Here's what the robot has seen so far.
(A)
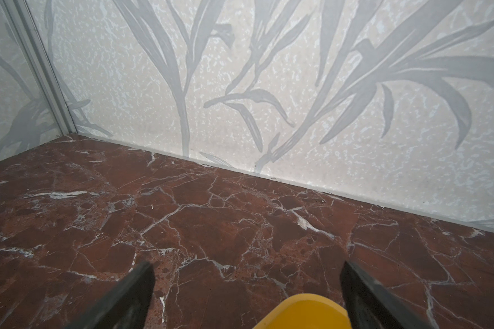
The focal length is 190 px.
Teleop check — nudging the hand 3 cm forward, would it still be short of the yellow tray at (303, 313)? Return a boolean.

true

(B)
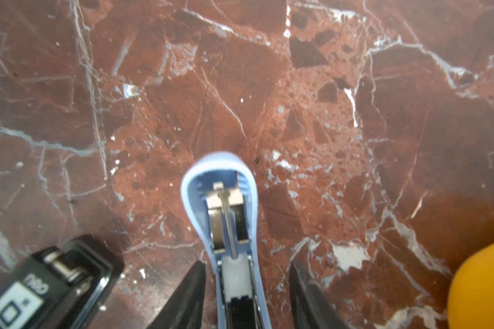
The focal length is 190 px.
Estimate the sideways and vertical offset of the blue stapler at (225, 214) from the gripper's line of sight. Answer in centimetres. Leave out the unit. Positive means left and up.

[+0.8, +2.8]

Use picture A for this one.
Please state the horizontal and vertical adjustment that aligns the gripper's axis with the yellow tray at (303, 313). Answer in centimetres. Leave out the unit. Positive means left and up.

[-6.1, -12.8]

